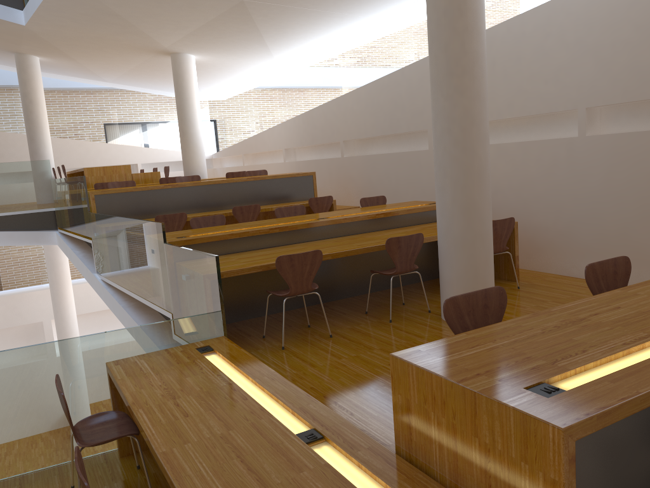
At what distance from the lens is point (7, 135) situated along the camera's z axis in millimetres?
12506

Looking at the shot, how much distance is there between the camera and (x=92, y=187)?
9.51m

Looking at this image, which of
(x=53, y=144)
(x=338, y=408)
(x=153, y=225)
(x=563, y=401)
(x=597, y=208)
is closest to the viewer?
(x=563, y=401)

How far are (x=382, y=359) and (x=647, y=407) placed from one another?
223 centimetres

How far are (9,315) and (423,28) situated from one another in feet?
36.3

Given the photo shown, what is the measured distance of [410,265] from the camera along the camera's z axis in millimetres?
4685

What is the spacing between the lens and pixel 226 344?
3.60 metres

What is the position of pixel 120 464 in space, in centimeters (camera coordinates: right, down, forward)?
(-123, 133, 341)

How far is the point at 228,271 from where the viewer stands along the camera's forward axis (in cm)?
412

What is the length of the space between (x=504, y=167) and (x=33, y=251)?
1128 cm

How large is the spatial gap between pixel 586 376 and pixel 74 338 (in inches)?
112

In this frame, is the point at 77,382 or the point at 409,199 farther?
the point at 409,199

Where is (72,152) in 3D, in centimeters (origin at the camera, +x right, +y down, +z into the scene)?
(-592, -215, 1318)

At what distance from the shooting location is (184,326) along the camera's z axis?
12.1ft

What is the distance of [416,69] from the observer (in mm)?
7275

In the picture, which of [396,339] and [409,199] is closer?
[396,339]

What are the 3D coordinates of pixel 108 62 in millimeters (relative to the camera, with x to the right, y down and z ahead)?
(-4280, -3589, 11148)

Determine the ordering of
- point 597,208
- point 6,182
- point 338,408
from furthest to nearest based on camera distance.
point 6,182, point 597,208, point 338,408

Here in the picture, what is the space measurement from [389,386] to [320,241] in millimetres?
2135

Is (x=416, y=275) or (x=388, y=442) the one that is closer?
(x=388, y=442)

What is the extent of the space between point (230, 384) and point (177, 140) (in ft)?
41.3

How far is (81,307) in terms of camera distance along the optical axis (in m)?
13.6

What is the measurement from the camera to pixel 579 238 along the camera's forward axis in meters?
5.52
